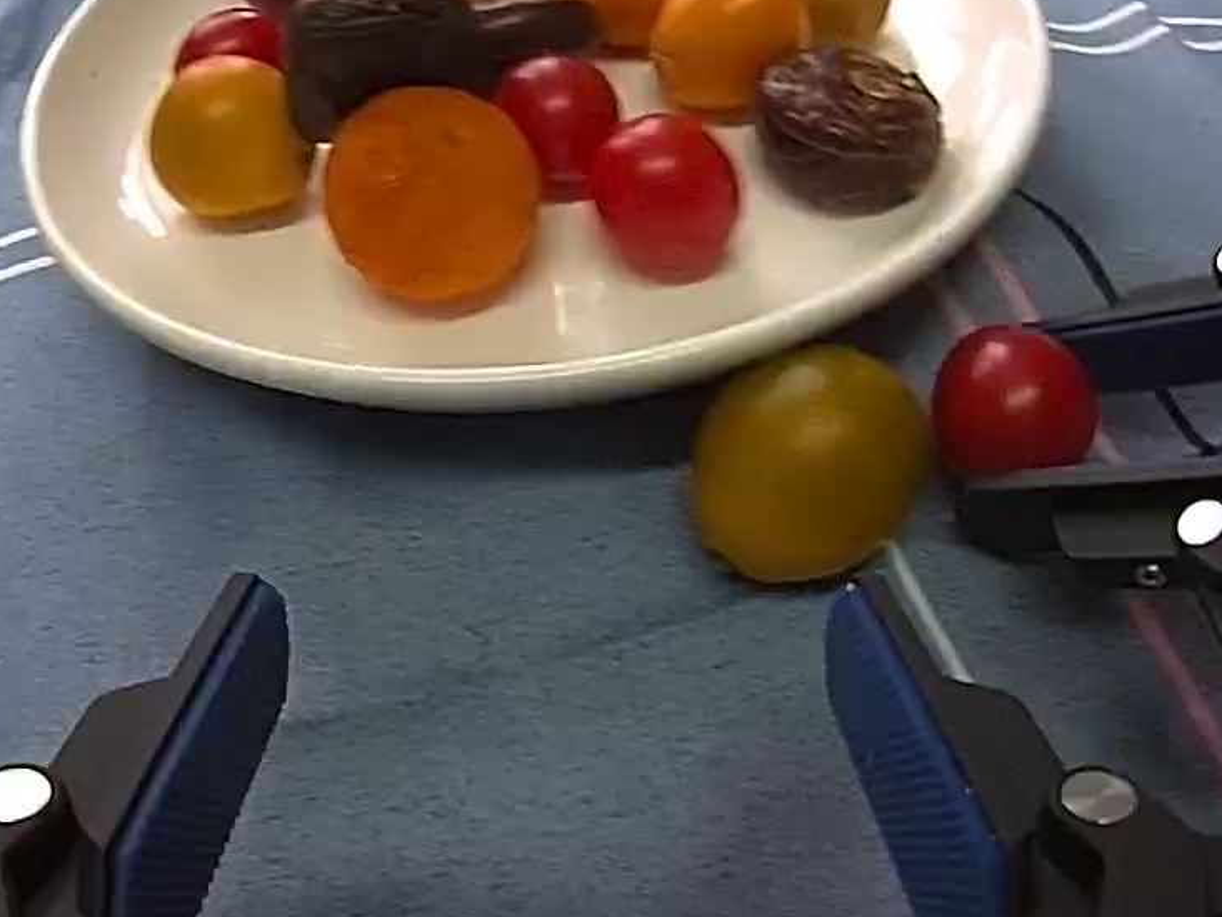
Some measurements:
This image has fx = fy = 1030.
Counting pixel rows from the top of the image, which of the yellow-green fruit located at (x=814, y=449) or the small red tomato located at (x=666, y=194) has the higher row index?

The yellow-green fruit.

Should someone behind the camera, looking the same way, grab the white plate located at (x=267, y=305) with their right or left hand if they want to reach across their body?

Right.

